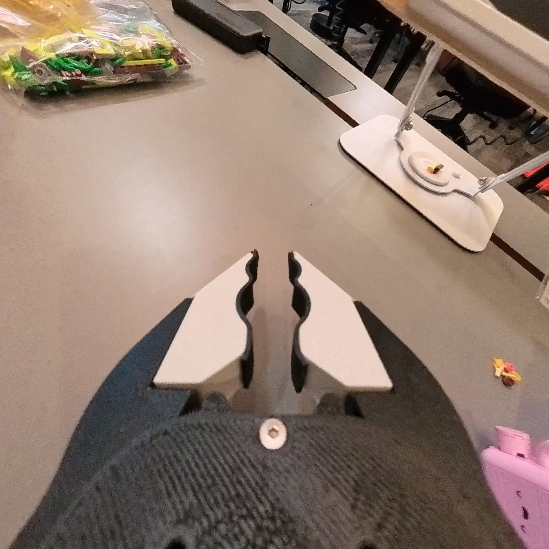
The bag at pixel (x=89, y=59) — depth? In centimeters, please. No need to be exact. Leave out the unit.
22

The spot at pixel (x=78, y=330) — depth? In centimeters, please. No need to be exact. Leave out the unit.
14

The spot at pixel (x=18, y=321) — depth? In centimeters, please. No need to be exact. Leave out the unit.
13

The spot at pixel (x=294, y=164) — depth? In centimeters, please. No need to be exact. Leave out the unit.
26

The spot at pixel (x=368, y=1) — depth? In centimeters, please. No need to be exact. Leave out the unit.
131

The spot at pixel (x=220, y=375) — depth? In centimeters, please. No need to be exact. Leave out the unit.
7

